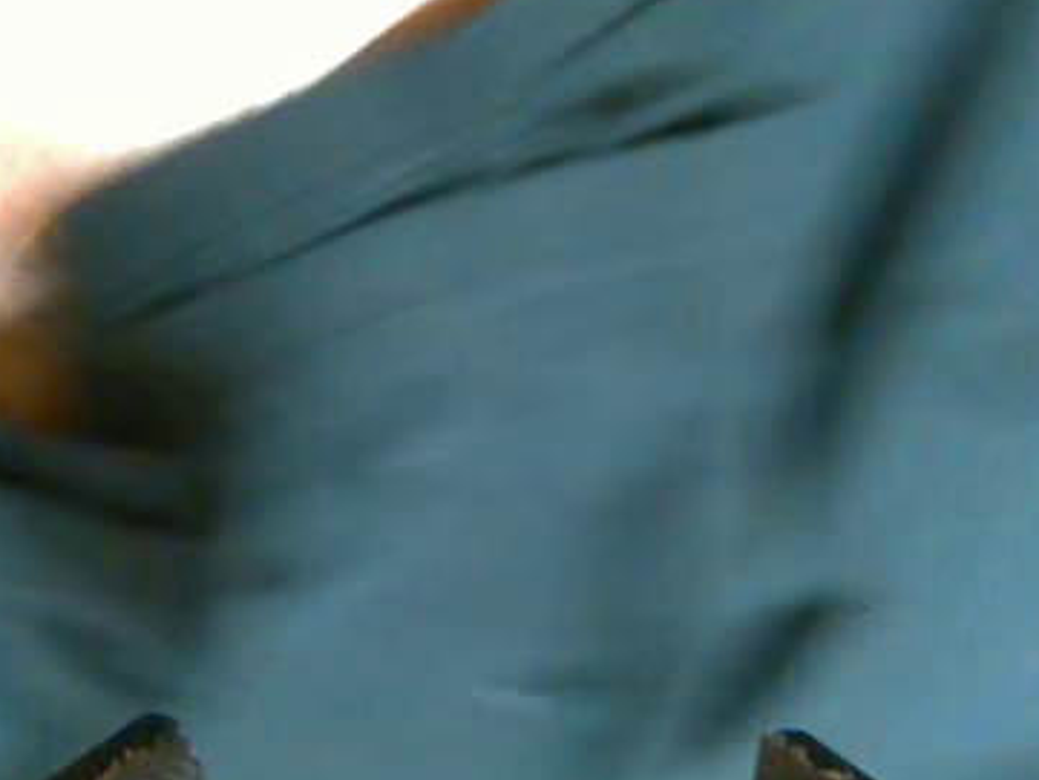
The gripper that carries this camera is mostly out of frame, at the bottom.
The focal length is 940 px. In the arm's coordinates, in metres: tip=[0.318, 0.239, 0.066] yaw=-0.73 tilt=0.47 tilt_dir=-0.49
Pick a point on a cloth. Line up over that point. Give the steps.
Cloth: pixel (674, 343)
Going straight down, the gripper lands at: (284, 510)
Gap right in the image ~ 0.078 m
Gap up in the image ~ 0.020 m
Image right, in the arm's axes = (cos(yaw), sin(yaw)) = (cos(-0.73), sin(-0.73)) = (0.745, -0.667)
Image up, in the arm's axes = (-sin(yaw), cos(yaw)) = (0.667, 0.745)
Move = gap right * image right + gap up * image up = 0.078 * (0.745, -0.667) + 0.020 * (0.667, 0.745) = (0.071, -0.037) m
Target = tip + move = (0.318, 0.239) + (0.071, -0.037) = (0.389, 0.202) m
Distance to move = sqrt(0.071**2 + (-0.037)**2) = 0.080 m
Lined up already (within 0.02 m)? 0.080 >= 0.02, so no
